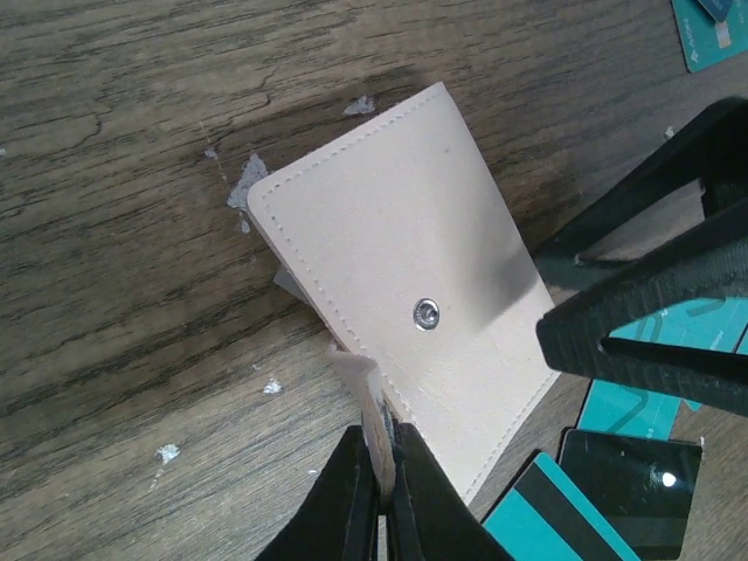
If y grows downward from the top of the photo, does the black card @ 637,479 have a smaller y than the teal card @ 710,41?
no
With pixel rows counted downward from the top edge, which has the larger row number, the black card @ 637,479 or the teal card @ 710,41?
the black card
